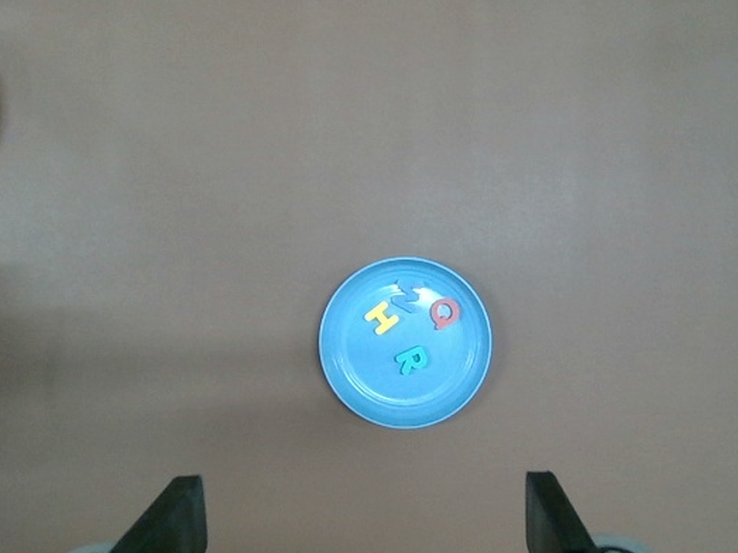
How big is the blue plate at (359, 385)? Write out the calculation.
True size ≈ 19.9 cm
Edge pixels: (318, 342), (491, 342)
Size in pixels = 491 − 318 = 173 px
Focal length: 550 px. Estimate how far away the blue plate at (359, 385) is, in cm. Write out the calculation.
Depth = focal length × true size ÷ size in pixels = 550 × 19.9 ÷ 173 = 63.3 cm
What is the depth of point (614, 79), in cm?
64.5
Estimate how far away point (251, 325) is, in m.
0.65
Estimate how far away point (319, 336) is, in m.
0.65
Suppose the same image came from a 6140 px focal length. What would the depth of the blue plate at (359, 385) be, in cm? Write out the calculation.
Depth = focal length × true size ÷ size in pixels = 6140 × 19.9 ÷ 173 = 706.3 cm
